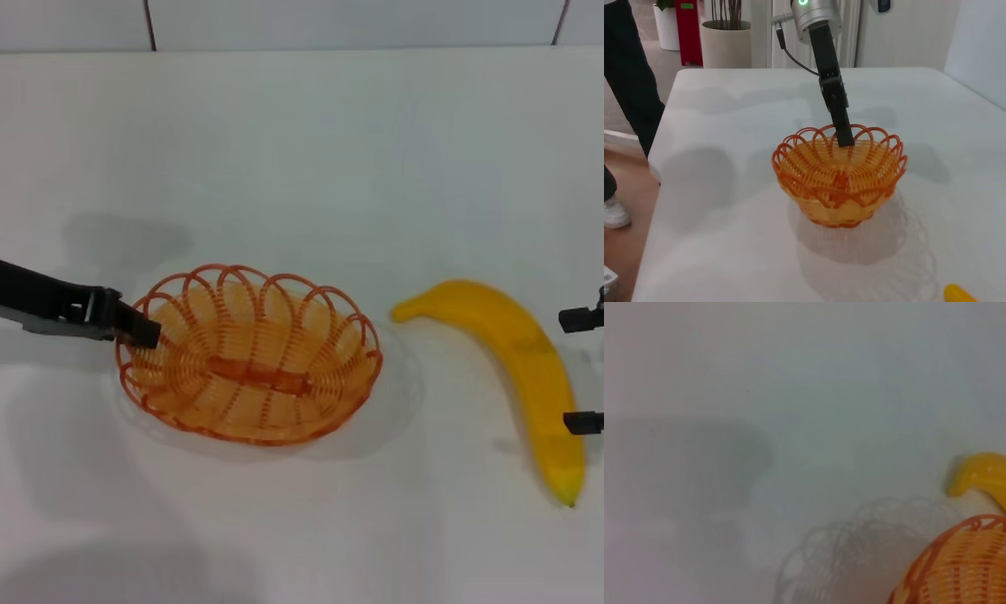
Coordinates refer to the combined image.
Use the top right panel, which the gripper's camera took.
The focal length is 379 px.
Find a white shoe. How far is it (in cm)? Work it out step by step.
Location: (615, 212)
Opposite edges: (606, 201), (619, 227)
Apparent span = √((619 - 606)² + (227 - 201)²) = 29 px
Real span ≈ 11.6 cm
Depth = focal length × real span / apparent span = 379 × 11.6 / 29 = 151.6 cm
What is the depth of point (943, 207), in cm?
41.9
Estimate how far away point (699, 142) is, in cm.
53.4
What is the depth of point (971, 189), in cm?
45.4
